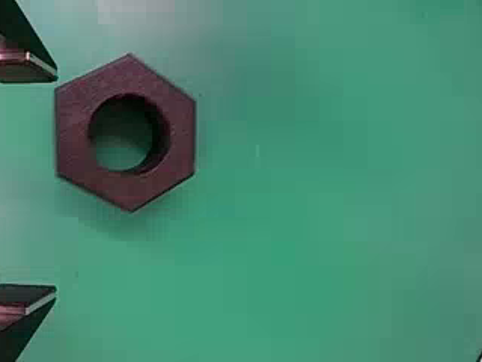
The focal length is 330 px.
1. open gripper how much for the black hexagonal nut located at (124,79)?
Maybe 84 mm.
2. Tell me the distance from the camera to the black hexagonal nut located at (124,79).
Around 194 mm.
